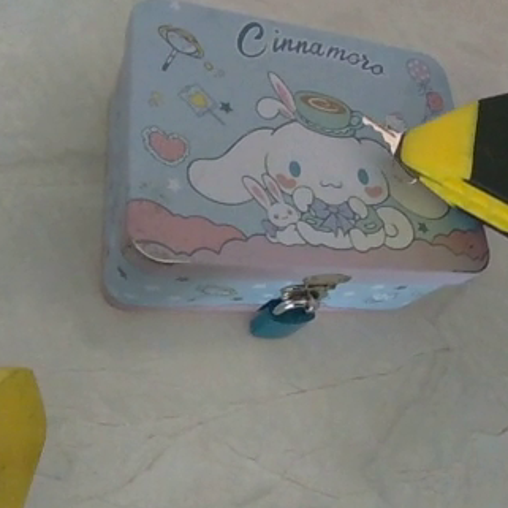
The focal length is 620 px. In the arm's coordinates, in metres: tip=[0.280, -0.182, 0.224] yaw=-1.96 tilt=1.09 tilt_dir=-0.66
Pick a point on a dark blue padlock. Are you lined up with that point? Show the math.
Dark blue padlock: pixel (280, 314)
Spot straight below the gripper: (84, 499)
Error right in the image ≈ 0.068 m
Error up in the image ≈ 0.077 m
Image right, in the arm's axes = (cos(yaw), sin(yaw)) = (cos(-1.96), sin(-1.96)) = (-0.379, -0.925)
Image up, in the arm's axes = (-sin(yaw), cos(yaw)) = (0.925, -0.379)
Move = error right · image right + error up · image up = 0.068 · (-0.379, -0.925) + 0.077 · (0.925, -0.379) = (0.045, -0.092) m
Goal = tip + move = (0.280, -0.182) + (0.045, -0.092) = (0.325, -0.274) m
Distance to move = √(0.045² + (-0.092)²) = 0.102 m
Lined up (within 0.02 m)? 0.102 ≥ 0.02, so no
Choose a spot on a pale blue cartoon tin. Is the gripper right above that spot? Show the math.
Pale blue cartoon tin: pixel (214, 97)
Spot straight below the gripper: (84, 499)
Error right in the image ≈ 0.013 m
Error up in the image ≈ 0.150 m
Image right, in the arm's axes = (cos(yaw), sin(yaw)) = (cos(-1.96), sin(-1.96)) = (-0.379, -0.925)
Image up, in the arm's axes = (-sin(yaw), cos(yaw)) = (0.925, -0.379)
Move = error right · image right + error up · image up = 0.013 · (-0.379, -0.925) + 0.150 · (0.925, -0.379) = (0.134, -0.069) m
Goal = tip + move = (0.280, -0.182) + (0.134, -0.069) = (0.414, -0.251) m
Distance to move = √(0.134² + (-0.069)²) = 0.151 m
Lined up (within 0.02 m)? 0.151 ≥ 0.02, so no
